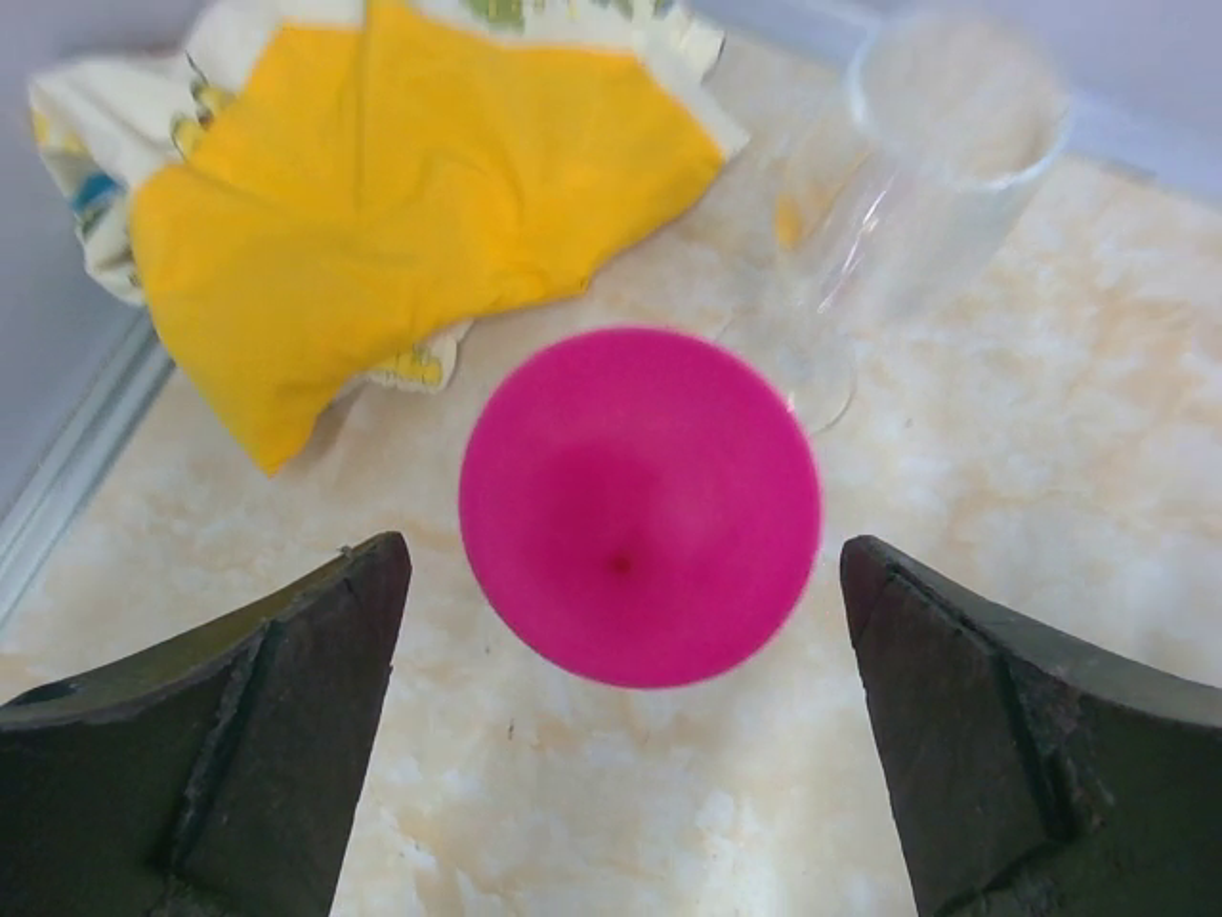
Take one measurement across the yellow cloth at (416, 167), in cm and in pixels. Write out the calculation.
True size ~ 23.6 cm
Edge pixels: (155, 323), (609, 53)
Size in the image = sqrt((609 - 155)**2 + (323 - 53)**2) = 528 px
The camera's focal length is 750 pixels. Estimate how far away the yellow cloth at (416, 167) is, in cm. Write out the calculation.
Depth = focal length * true size / size in the image = 750 * 23.6 / 528 = 33.5 cm
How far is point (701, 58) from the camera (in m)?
0.387
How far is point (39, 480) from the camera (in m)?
0.331
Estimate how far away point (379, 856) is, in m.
0.290
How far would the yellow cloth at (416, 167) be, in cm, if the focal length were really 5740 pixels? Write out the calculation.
Depth = focal length * true size / size in the image = 5740 * 23.6 / 528 = 256.6 cm
